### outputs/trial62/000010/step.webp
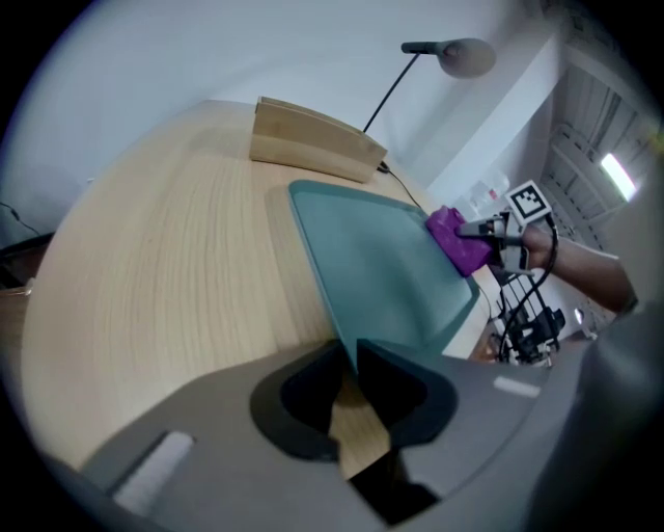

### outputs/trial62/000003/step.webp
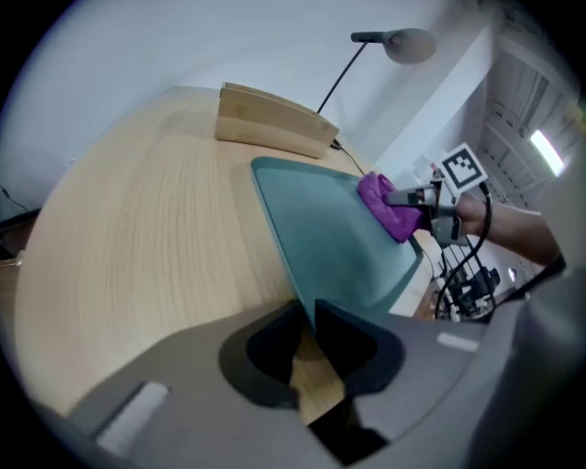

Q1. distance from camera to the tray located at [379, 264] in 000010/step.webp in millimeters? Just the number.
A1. 174

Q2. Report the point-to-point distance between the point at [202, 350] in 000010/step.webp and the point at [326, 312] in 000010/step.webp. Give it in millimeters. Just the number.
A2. 85

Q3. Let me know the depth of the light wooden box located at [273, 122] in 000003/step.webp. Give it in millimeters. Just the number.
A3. 194

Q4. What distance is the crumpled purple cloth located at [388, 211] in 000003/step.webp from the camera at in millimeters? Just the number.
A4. 233

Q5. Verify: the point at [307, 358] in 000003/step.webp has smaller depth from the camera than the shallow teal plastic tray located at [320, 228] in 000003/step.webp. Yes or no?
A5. yes

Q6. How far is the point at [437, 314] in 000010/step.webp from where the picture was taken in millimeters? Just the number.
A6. 169

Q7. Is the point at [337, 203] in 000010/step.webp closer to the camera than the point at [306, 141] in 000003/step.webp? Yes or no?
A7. yes

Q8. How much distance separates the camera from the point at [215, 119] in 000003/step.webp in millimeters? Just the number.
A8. 229

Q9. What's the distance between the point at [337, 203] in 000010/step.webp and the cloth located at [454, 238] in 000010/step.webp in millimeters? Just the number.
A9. 245

